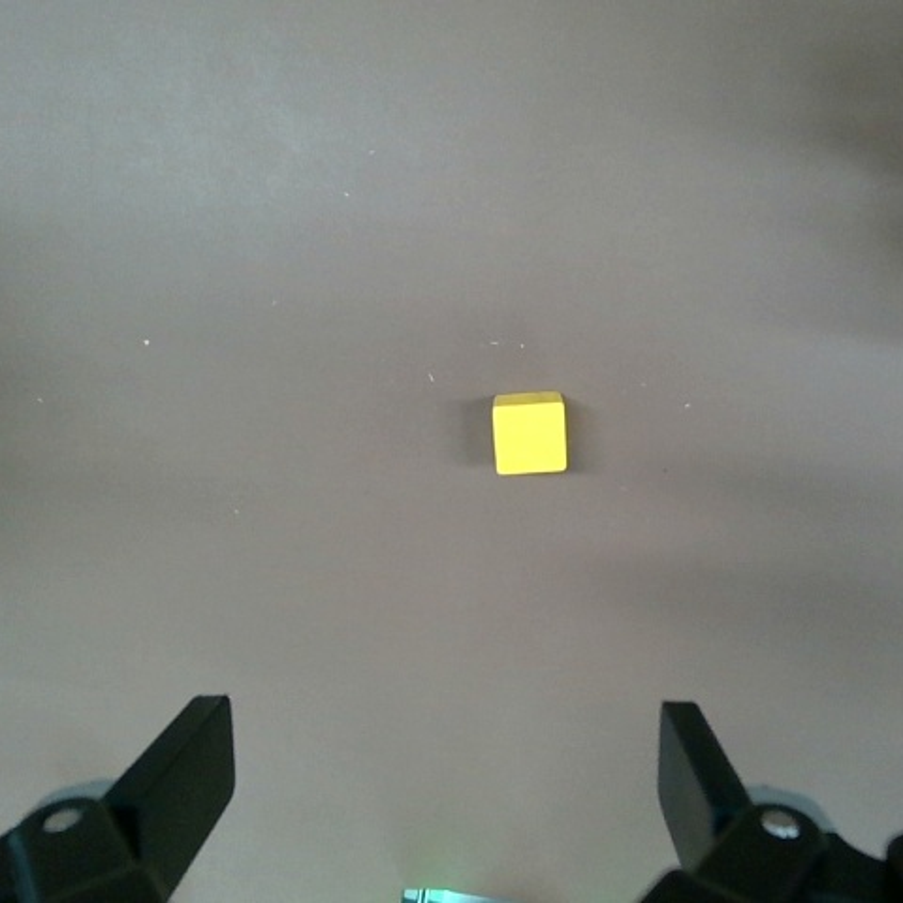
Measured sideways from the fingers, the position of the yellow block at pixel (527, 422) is 3.2cm right.
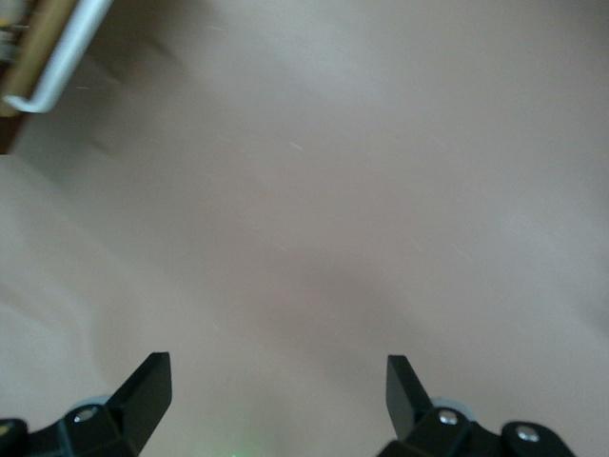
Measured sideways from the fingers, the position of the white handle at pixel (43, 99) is 27.5cm left.
